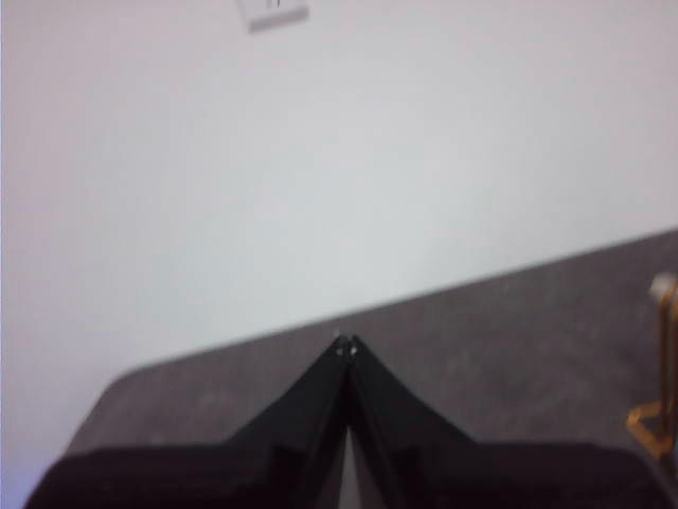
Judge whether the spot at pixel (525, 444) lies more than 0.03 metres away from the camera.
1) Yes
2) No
1
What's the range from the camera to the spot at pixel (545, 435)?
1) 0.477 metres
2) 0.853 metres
1
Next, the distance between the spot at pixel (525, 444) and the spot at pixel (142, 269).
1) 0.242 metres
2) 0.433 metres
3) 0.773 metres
3
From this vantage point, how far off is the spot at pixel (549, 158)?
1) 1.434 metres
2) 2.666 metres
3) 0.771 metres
3
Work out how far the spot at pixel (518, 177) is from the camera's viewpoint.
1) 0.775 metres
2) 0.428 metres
1
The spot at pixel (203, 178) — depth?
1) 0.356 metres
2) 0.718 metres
2
